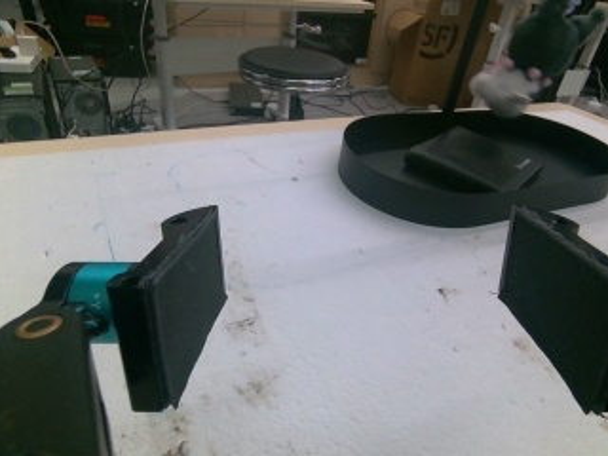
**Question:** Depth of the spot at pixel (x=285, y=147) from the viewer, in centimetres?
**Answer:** 39.8

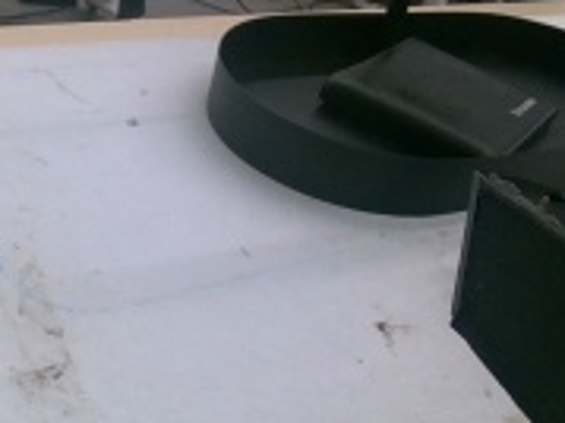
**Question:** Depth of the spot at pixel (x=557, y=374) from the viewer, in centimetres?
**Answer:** 9.0

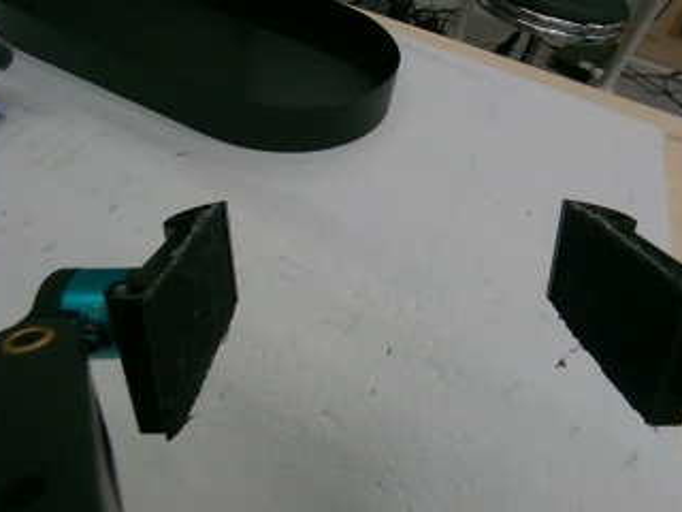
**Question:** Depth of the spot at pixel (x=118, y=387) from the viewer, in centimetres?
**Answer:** 16.7

